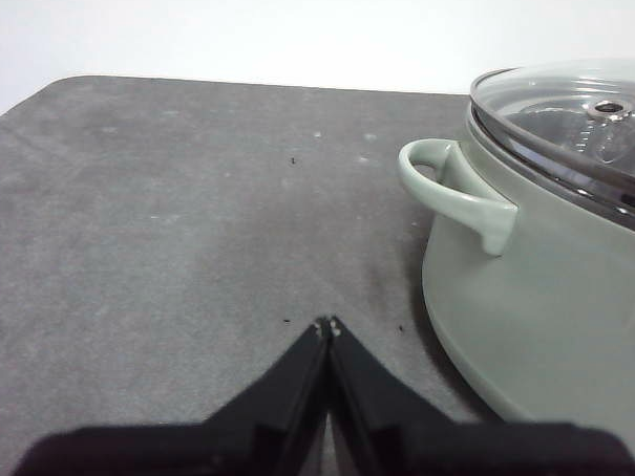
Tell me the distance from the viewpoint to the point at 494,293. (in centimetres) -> 21.5 centimetres
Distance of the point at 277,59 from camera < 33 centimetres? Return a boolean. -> false
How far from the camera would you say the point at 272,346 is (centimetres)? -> 28.6 centimetres
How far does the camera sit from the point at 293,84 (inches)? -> 29.4 inches
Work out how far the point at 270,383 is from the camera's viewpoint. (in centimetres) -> 9.2 centimetres
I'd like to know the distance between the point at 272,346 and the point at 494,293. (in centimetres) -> 13.5 centimetres
